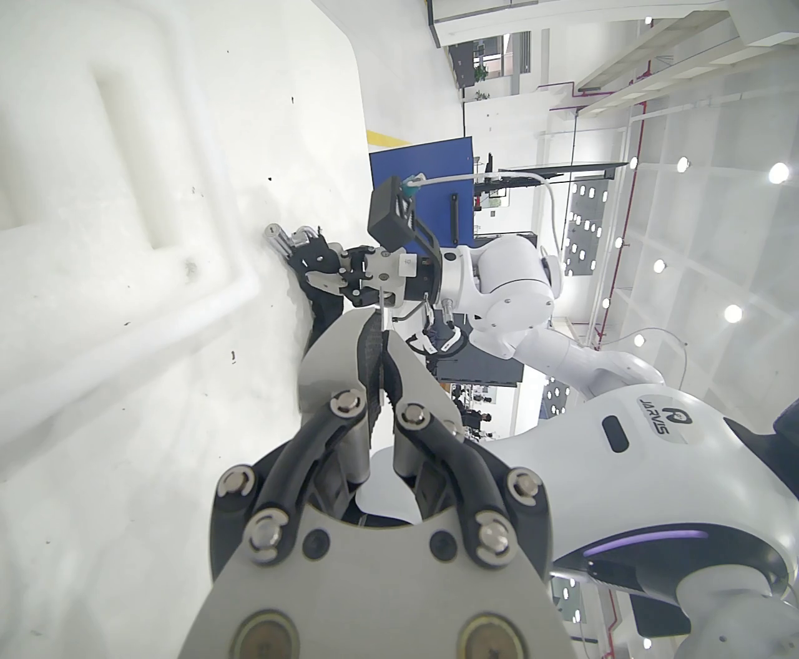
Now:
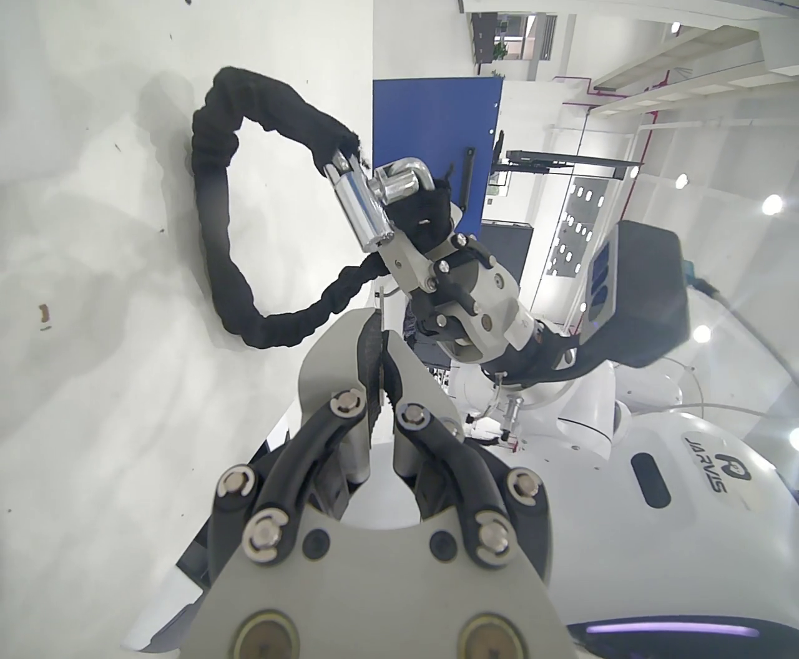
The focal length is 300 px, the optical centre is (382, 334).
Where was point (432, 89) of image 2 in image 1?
[417, 153]
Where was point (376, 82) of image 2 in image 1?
[371, 155]
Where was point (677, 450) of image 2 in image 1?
[633, 409]
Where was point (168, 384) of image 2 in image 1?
[278, 392]
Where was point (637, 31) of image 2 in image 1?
[611, 30]
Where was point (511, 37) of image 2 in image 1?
[490, 56]
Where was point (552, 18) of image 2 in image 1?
[526, 33]
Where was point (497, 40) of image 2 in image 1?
[476, 62]
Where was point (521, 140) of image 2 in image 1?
[514, 151]
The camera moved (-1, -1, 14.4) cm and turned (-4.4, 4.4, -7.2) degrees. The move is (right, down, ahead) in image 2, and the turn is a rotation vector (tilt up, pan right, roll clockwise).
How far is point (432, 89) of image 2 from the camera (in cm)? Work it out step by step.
Same point in image 1: (417, 153)
Lens distortion: too large to triangulate
Depth ~ 63.1 cm
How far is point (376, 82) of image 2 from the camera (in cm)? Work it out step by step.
Same point in image 1: (371, 155)
Lens distortion: too large to triangulate
Depth ~ 65.1 cm
